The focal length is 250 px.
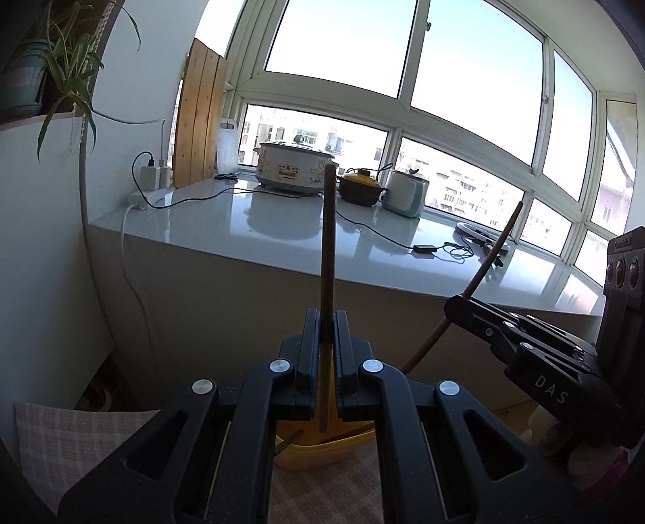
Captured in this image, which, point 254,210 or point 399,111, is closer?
point 254,210

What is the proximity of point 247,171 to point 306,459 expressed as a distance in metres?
1.05

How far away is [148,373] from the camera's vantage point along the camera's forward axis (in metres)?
0.45

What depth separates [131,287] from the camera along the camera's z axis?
0.34 meters

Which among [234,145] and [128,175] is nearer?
[128,175]

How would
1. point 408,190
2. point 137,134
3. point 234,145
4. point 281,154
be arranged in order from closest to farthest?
1. point 137,134
2. point 281,154
3. point 408,190
4. point 234,145

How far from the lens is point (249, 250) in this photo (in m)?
0.37

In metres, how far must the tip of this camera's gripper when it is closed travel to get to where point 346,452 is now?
0.21

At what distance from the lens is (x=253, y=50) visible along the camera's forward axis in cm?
75.0

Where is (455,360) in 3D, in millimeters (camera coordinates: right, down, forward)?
(270, 216, 425)

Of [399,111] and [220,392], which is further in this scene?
[399,111]

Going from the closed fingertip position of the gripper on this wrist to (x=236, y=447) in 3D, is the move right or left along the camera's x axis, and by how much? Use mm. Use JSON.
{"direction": "left", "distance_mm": 21}

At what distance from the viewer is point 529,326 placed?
0.13 meters

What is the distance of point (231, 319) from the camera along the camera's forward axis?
0.37m

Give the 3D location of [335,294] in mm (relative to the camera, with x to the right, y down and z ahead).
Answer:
(16, 56, 356)

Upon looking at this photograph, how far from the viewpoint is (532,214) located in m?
1.10

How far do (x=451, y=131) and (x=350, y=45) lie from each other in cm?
59.2

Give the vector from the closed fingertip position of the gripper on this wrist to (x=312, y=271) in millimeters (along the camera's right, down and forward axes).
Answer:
(-16, -12, 220)

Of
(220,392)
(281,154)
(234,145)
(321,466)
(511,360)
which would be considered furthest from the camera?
(234,145)

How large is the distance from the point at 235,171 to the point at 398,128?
28.30 inches

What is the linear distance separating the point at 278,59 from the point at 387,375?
45.62 inches

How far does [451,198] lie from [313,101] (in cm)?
78.8

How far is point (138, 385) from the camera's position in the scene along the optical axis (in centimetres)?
47.8

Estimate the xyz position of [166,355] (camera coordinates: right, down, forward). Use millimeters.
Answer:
(-331, 211, 413)

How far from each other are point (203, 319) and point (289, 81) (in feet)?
3.11

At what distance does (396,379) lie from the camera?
69mm

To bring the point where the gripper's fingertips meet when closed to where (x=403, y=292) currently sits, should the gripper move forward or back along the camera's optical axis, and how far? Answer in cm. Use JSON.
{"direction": "forward", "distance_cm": 22.8}
